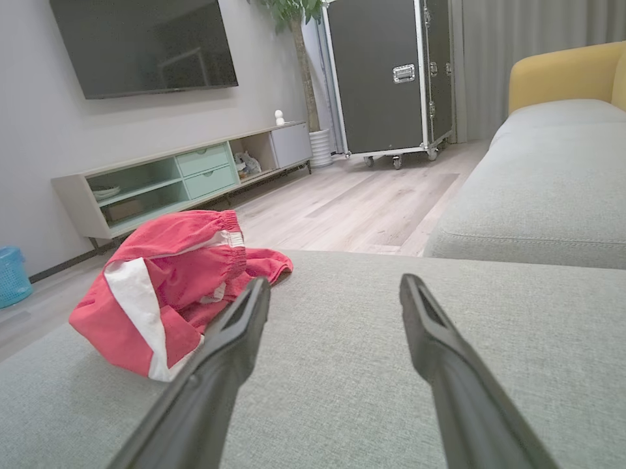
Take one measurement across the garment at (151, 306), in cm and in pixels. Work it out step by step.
Real size ~ 17.9 cm
Edges: (101, 352), (239, 227)
Size in the image = sqrt((239 - 101)**2 + (352 - 227)**2) = 186 px
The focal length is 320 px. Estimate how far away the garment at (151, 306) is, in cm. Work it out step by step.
Distance from the camera = focal length * real size / size in the image = 320 * 17.9 / 186 = 30.8 cm
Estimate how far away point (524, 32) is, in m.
2.653
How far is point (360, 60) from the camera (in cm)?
237.7
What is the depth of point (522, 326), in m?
0.278
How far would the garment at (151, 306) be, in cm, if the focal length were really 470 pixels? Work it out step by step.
Distance from the camera = focal length * real size / size in the image = 470 * 17.9 / 186 = 45.2 cm
